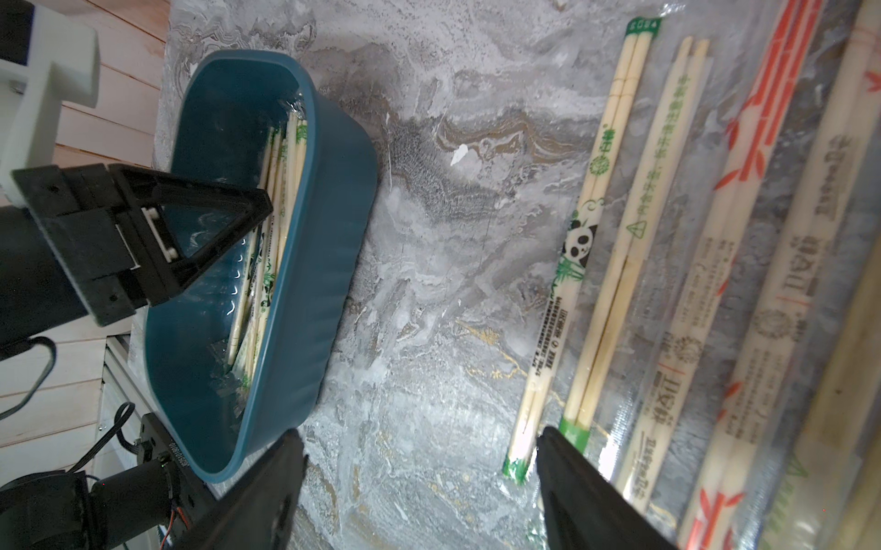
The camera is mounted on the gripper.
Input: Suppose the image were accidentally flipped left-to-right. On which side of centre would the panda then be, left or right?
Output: left
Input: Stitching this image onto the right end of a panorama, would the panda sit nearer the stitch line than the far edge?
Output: no
